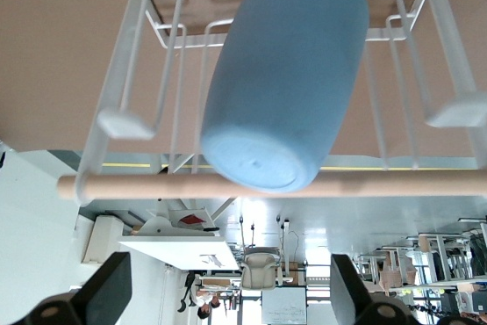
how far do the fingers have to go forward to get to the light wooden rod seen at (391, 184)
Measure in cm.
approximately 2 cm
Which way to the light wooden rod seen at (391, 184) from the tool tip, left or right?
right
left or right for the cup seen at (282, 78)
right
